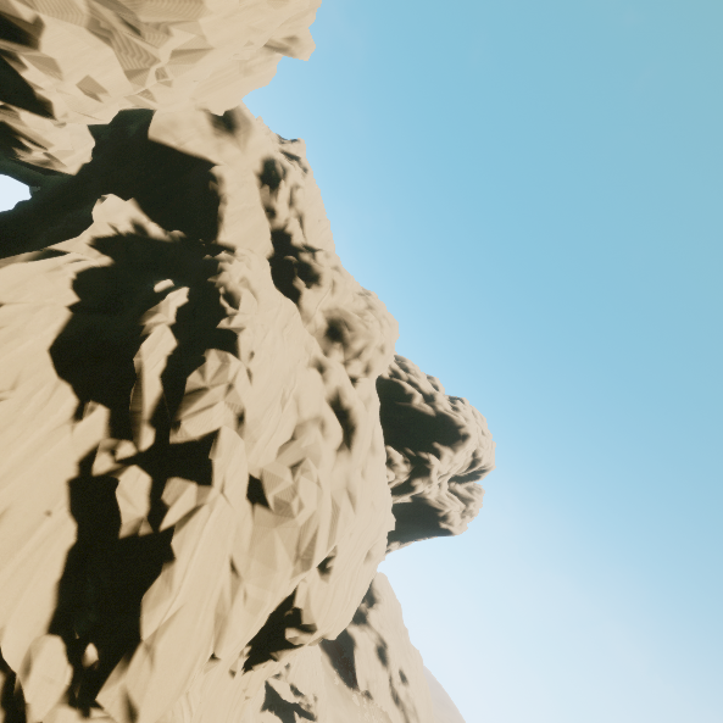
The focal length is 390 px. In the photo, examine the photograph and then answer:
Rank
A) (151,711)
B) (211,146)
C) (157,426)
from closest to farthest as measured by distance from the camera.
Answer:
1. (151,711)
2. (157,426)
3. (211,146)

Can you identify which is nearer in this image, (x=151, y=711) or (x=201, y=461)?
(x=151, y=711)

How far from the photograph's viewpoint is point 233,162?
96.9 ft

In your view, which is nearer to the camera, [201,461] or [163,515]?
[163,515]

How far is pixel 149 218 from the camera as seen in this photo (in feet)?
75.2

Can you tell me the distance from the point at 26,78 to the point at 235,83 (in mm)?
15989

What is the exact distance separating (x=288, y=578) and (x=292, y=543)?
1.39m

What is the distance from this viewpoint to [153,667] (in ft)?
36.7

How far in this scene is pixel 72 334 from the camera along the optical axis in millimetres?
14806

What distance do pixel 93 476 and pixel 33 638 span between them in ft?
15.4

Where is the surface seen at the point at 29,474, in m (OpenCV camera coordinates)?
(-10.35, 3.55, 11.82)

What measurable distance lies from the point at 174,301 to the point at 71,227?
7146 millimetres

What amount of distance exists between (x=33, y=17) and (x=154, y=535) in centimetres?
1794

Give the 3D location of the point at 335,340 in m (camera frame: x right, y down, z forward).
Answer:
(-1.98, -1.49, 29.08)

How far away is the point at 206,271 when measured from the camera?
71.0 feet

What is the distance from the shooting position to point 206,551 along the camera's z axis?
1408 centimetres

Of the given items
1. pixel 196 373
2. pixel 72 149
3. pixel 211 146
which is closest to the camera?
pixel 196 373

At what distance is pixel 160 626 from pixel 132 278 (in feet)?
49.8

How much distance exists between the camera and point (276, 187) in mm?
32420

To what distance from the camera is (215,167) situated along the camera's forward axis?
84.8ft

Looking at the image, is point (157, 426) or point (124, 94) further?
point (124, 94)

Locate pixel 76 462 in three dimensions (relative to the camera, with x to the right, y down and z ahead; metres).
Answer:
(-9.90, 3.52, 13.18)

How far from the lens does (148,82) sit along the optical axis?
16968mm
